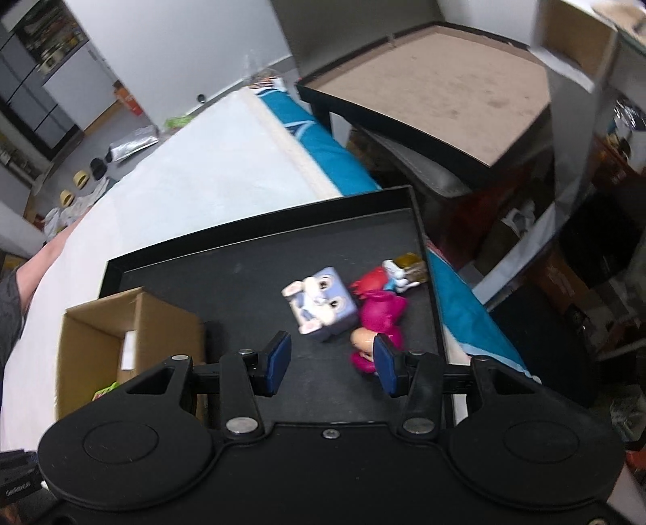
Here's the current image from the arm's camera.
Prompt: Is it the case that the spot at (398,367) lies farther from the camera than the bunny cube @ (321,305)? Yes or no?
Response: No

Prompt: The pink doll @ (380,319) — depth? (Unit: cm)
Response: 21.3 centimetres

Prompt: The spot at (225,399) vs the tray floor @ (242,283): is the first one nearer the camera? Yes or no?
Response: Yes

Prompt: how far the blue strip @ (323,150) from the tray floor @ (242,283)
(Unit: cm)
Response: 19.1 centimetres

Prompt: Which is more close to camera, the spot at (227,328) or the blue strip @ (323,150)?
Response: The spot at (227,328)

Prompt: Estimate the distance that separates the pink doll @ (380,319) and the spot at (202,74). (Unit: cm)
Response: 145.8 centimetres

